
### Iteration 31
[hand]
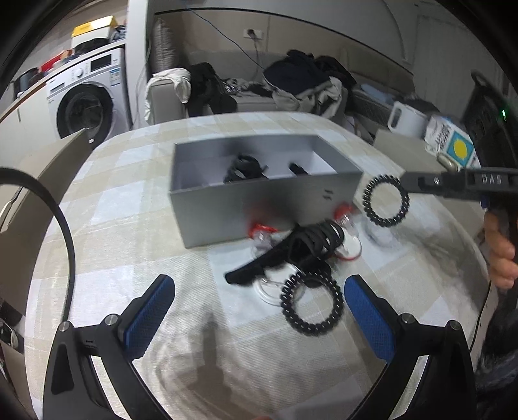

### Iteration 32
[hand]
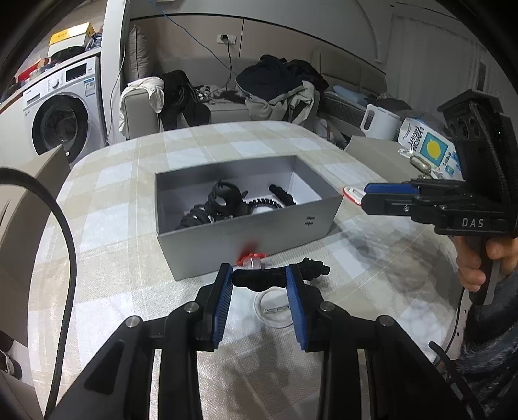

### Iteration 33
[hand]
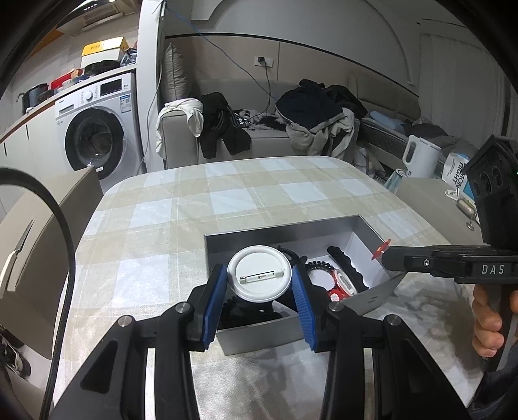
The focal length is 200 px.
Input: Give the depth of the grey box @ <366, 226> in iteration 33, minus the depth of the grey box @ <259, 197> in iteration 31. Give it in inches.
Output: 2.1 inches
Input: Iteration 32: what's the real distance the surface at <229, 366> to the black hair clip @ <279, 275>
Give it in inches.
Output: 3.4 inches
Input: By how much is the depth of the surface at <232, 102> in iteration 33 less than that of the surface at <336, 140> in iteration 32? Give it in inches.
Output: 12.0 inches
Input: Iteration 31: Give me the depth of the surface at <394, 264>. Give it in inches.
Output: 7.0 inches
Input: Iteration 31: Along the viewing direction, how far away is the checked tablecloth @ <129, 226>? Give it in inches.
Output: 7.5 inches
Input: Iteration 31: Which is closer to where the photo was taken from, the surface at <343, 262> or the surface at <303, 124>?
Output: The surface at <343, 262>
